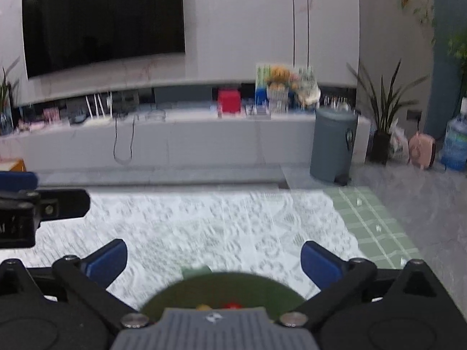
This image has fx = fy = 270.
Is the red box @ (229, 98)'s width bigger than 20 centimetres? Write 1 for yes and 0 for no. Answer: 0
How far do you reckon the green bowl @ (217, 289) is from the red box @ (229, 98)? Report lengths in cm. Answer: I get 148.4 centimetres.
